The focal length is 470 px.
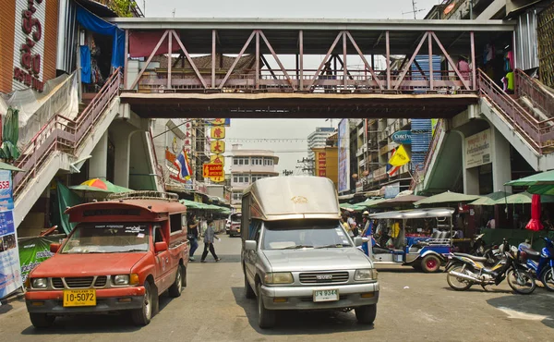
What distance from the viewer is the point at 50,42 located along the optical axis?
19594mm

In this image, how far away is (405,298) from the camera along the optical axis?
10.7 metres

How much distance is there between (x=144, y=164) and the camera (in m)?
26.8

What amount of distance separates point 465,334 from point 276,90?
51.6 feet

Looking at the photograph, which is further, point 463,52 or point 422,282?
point 463,52

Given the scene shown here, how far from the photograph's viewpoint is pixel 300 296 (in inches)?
281

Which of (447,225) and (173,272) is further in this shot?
(447,225)

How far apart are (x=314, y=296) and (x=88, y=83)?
19.6 m

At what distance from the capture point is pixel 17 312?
31.2 feet

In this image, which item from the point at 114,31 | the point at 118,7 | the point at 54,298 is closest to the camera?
the point at 54,298

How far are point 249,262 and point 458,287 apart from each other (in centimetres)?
569

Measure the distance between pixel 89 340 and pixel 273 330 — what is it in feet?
9.20

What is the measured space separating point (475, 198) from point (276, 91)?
31.7 feet

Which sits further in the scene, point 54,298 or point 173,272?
point 173,272

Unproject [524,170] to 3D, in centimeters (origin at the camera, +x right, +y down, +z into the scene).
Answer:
(1293, -2, 2450)

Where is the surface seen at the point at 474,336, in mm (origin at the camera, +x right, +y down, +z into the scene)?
(2930, 2464, 6980)

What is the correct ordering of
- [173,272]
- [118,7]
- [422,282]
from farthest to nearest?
1. [118,7]
2. [422,282]
3. [173,272]

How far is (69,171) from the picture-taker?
52.7ft

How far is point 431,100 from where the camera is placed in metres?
21.2

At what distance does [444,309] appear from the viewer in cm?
925

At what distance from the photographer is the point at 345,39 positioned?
2180 centimetres

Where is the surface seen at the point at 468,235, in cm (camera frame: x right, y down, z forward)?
(967, 324, 2370)

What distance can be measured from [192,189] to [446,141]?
25992 millimetres
